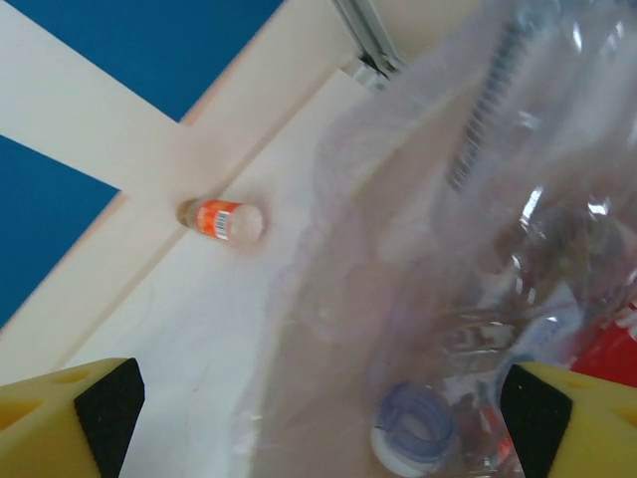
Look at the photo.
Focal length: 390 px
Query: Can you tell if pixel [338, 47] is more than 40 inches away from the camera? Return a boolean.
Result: false
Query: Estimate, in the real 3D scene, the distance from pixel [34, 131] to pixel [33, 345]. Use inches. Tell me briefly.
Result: The estimated distance from pixel [33, 345] to pixel [34, 131] is 15.1 inches.
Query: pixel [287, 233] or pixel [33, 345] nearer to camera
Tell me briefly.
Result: Comparing how far pixel [287, 233] and pixel [33, 345] are from the camera, the nearer is pixel [287, 233].
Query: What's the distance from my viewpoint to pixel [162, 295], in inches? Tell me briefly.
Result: Pixel [162, 295] appears at a camera distance of 24.3 inches.
